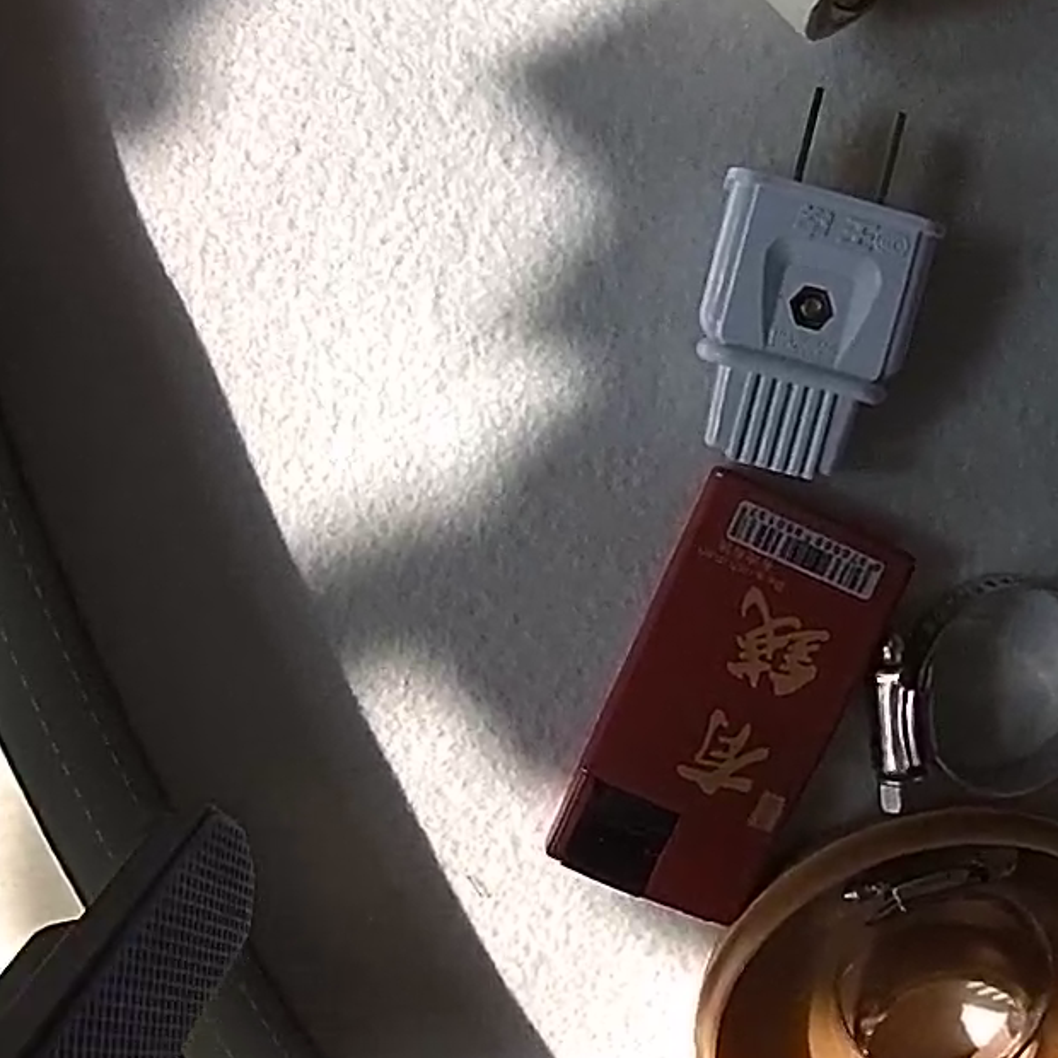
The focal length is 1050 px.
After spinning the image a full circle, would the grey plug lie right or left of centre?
right
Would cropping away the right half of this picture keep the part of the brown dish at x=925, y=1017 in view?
no
